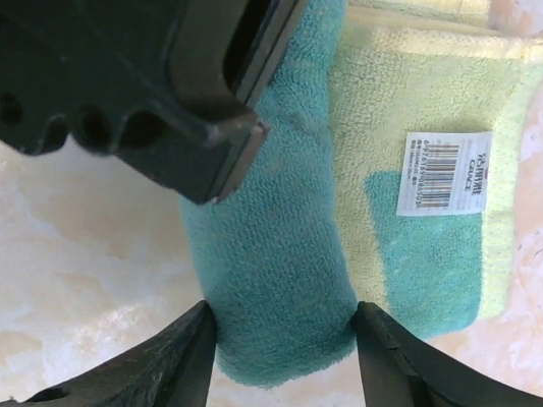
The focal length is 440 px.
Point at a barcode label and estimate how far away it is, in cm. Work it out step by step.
Position in the image: (445, 165)
Opposite edges: (444, 133), (444, 214)
Apparent span = 214 - 133 = 81 px
Actual span: about 3.0 cm
Depth = focal length * actual span / apparent span = 440 * 3.0 / 81 = 16.3 cm
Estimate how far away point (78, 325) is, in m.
0.15
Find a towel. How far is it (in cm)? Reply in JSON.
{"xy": [431, 75], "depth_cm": 14.4}
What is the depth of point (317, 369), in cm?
14.1
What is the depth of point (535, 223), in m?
0.22
